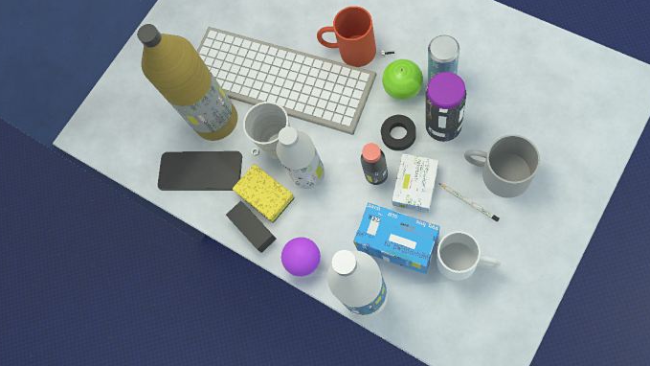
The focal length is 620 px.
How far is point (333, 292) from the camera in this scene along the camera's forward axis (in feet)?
2.850

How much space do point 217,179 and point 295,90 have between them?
0.221m

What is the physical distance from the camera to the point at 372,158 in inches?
39.45

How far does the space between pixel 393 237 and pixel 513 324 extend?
244 mm

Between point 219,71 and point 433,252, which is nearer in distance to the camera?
point 433,252

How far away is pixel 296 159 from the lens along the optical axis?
0.997m

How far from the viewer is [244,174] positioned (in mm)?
1125

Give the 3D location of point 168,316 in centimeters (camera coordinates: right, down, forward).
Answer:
(-49.3, 42.3, 198.3)

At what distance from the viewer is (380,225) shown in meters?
1.007

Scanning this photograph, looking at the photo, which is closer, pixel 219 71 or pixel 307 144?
pixel 307 144

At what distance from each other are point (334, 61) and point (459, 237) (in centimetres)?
41.7

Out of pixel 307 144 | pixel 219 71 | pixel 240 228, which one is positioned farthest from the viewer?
pixel 219 71

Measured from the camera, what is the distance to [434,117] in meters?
1.023

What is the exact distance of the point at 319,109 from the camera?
3.779 ft

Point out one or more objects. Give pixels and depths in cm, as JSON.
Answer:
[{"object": "mug", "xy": [461, 256], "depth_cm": 104.1}, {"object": "pen", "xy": [470, 202], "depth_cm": 106.3}, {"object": "block", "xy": [251, 226], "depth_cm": 108.6}, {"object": "bottle", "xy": [300, 158], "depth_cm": 99.8}]

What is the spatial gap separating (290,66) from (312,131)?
0.138 metres

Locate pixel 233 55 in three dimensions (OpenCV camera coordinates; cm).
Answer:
(-18.0, -25.0, 121.6)

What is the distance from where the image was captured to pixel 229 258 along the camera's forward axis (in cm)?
201.2
